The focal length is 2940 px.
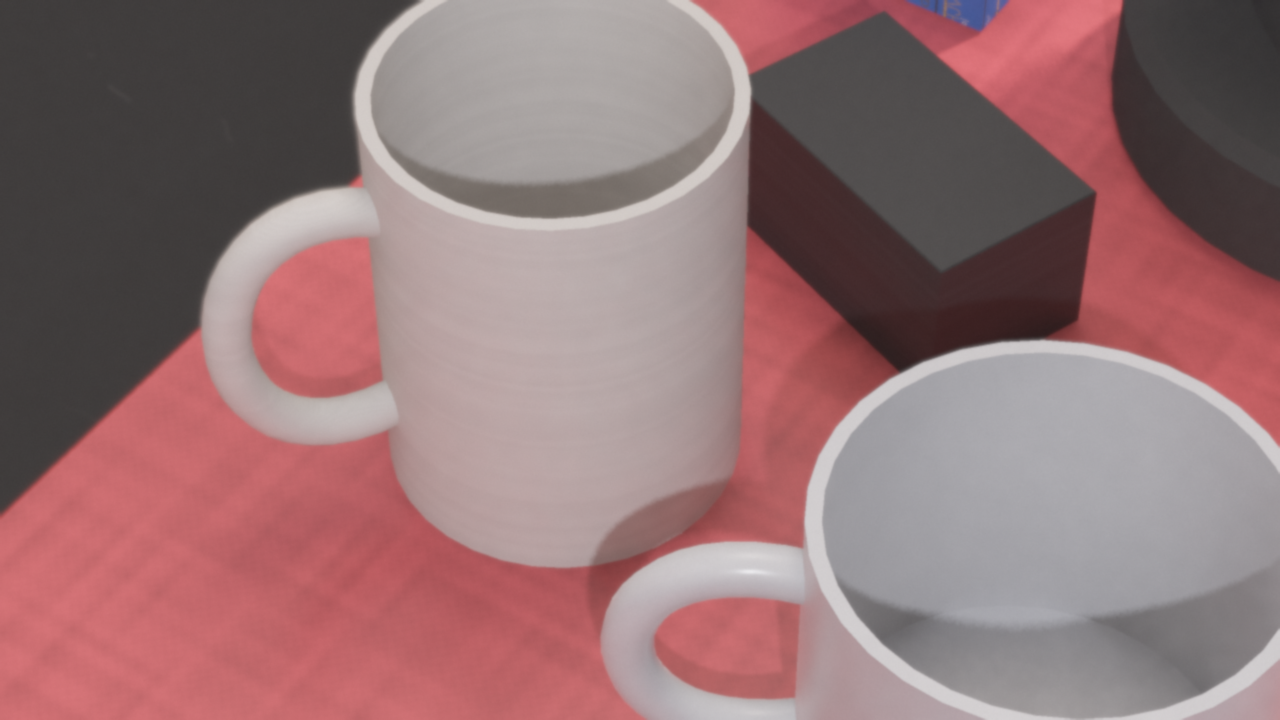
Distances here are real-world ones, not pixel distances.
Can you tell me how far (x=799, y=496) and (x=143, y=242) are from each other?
142.0 centimetres

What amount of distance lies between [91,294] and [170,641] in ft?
4.554

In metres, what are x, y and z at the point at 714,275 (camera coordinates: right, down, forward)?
(0.015, -0.017, 0.576)

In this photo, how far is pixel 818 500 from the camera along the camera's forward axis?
52.3 cm

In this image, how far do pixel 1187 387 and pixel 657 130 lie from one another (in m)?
0.134

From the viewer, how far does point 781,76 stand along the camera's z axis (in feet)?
2.167

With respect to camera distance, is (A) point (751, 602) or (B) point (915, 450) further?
(A) point (751, 602)

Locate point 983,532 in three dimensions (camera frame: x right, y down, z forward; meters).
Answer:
(0.068, 0.034, 0.585)

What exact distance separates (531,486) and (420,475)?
30 mm

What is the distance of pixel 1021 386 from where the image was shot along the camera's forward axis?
0.554 metres

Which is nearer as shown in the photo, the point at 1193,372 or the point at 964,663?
the point at 964,663

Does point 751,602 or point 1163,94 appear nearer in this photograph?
point 751,602

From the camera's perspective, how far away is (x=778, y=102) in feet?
2.147

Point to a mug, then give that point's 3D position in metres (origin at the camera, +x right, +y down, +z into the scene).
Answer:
(1006, 554), at (0.074, 0.039, 0.590)

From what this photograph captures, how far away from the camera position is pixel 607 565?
61.6cm

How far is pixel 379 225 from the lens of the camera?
1.874 ft

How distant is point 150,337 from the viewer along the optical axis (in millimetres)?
1933

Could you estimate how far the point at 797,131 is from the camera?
0.648 metres
